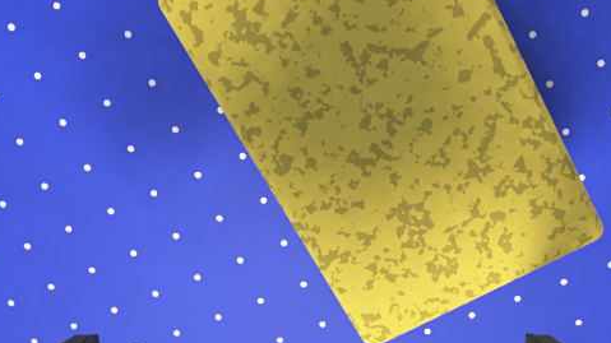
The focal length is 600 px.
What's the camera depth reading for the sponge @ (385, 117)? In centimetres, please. 14.1 centimetres
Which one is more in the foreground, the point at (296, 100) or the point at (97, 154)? The point at (296, 100)
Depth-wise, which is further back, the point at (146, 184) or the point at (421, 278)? The point at (146, 184)
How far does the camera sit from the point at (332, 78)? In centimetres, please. 14.0 centimetres
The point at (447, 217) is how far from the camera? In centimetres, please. 14.6 centimetres
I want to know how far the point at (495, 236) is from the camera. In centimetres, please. 14.7 centimetres
